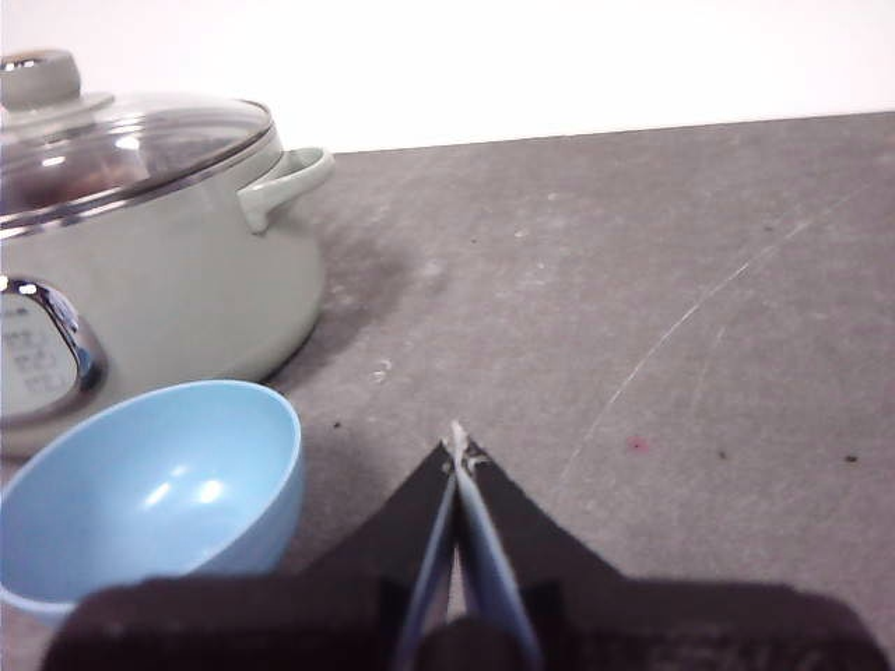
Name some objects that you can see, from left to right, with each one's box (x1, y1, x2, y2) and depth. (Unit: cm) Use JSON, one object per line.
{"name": "blue bowl", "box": [0, 380, 303, 623], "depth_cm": 29.8}
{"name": "electric cooking pot", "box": [0, 50, 333, 456], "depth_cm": 29.7}

